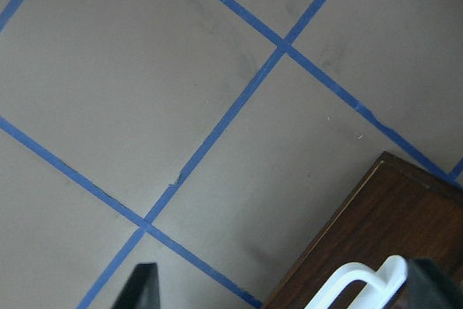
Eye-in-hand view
Taken left-right from the claw, the white handle is located eight centimetres to the right.
To line up on the white handle, the camera view shows the gripper should go down.
Moving straight along its axis, the tool tip reaches the level of the white handle after twelve centimetres.
